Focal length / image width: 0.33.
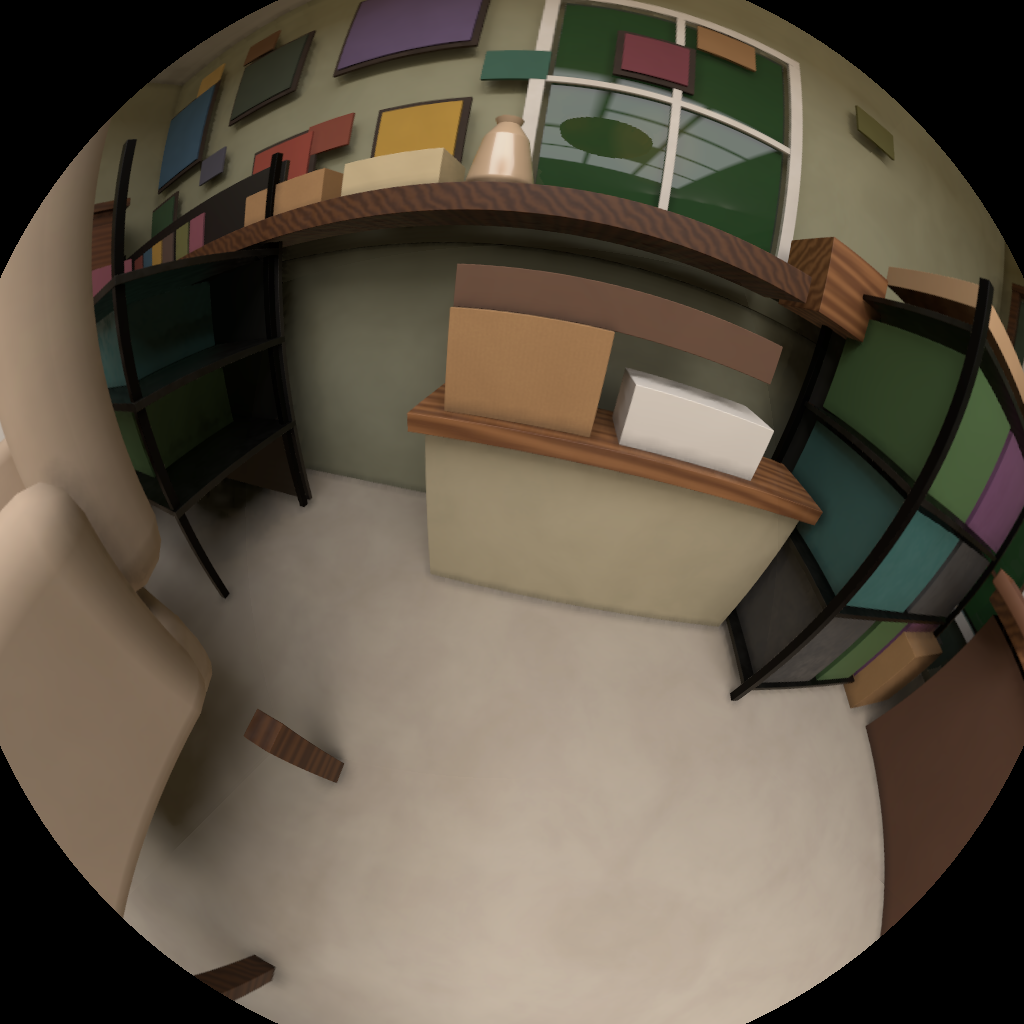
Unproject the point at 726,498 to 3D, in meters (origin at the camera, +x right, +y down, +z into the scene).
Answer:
(0.535, -0.034, 0.730)

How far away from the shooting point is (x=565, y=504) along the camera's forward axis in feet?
2.880

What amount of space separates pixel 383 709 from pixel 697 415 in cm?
106.4

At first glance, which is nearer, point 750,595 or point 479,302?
point 479,302

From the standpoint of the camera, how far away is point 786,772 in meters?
0.594

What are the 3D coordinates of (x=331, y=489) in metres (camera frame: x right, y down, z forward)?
(-0.853, -0.106, 1.447)

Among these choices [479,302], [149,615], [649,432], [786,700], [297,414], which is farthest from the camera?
[297,414]

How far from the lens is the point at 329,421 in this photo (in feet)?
4.471

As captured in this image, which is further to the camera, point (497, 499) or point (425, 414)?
point (497, 499)

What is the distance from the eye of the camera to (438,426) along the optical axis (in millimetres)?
760

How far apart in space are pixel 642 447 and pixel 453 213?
2.489 ft

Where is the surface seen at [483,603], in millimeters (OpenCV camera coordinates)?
(-93, 300, 1082)

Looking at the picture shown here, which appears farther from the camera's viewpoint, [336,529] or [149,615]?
[336,529]

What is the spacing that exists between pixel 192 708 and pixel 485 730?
71.5 centimetres

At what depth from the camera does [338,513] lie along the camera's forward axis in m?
1.325

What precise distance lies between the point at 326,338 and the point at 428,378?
0.498m

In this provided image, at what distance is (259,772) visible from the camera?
1.665 feet

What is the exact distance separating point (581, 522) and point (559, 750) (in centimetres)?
61.9

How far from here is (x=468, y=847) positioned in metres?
0.495

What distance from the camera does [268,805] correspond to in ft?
1.468

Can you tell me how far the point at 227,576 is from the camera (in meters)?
0.954

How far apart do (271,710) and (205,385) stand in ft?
3.773

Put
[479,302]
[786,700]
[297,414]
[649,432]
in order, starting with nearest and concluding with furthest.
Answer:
[479,302] < [649,432] < [786,700] < [297,414]
